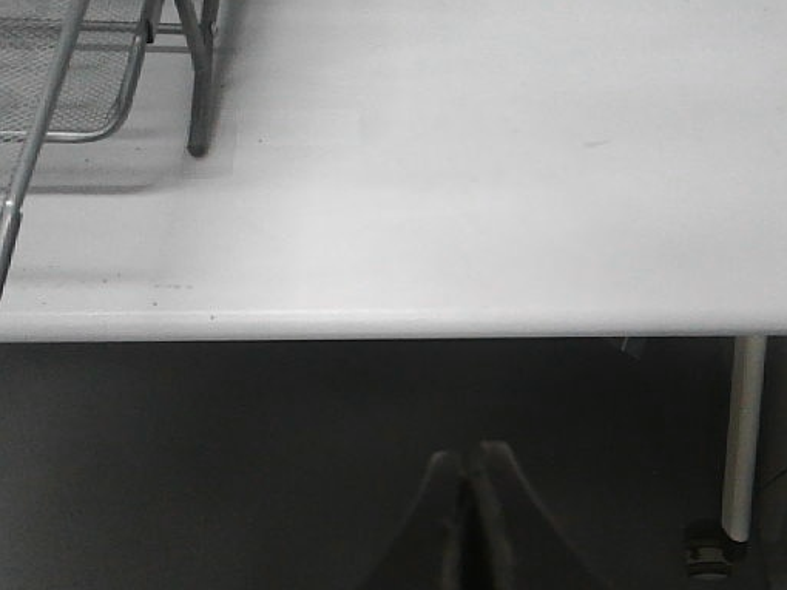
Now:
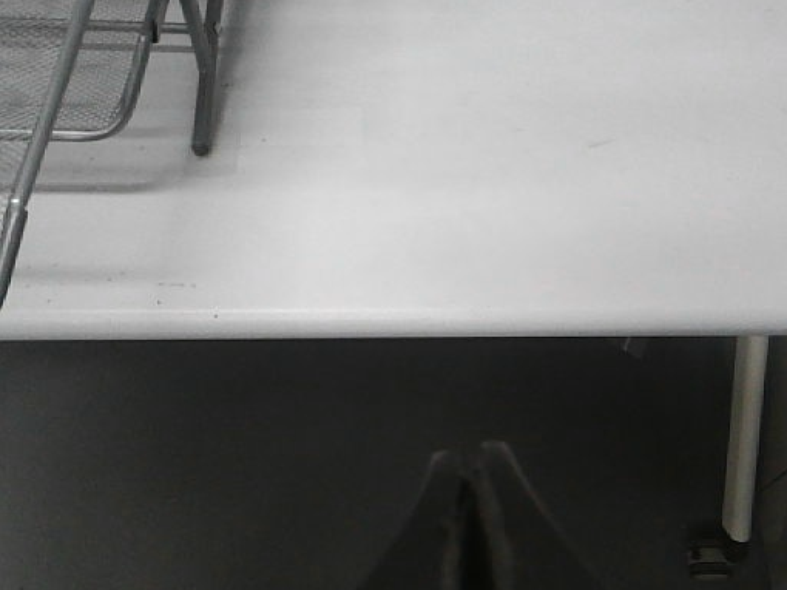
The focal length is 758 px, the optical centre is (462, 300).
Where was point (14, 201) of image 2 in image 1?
[8, 203]
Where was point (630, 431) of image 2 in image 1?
[628, 431]
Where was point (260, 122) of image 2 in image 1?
[256, 123]
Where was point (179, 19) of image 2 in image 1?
[174, 19]
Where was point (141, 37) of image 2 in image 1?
[136, 38]
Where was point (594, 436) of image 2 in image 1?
[593, 436]
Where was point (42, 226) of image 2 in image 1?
[37, 228]
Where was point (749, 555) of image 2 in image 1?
[747, 554]
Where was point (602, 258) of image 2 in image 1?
[600, 258]
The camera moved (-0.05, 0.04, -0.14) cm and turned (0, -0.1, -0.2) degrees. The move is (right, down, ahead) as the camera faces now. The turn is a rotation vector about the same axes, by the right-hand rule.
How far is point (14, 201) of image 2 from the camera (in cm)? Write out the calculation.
Same point in image 1: (8, 203)
Lens distortion: small
Corrected for the turn = (8, 203) rotated by (0, 0.1, 0.2) degrees = (10, 202)
Shift in x = 10 - 14 = -4 px, too small to triangulate
Depth ~ 30.0 cm
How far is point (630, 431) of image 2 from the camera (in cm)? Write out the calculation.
Same point in image 1: (628, 431)
Lens distortion: small
Corrected for the turn = (628, 431) rotated by (0, 0.1, 0.2) degrees = (629, 432)
Shift in x = 629 - 630 = -1 px, too small to triangulate
Depth ~ 114.0 cm
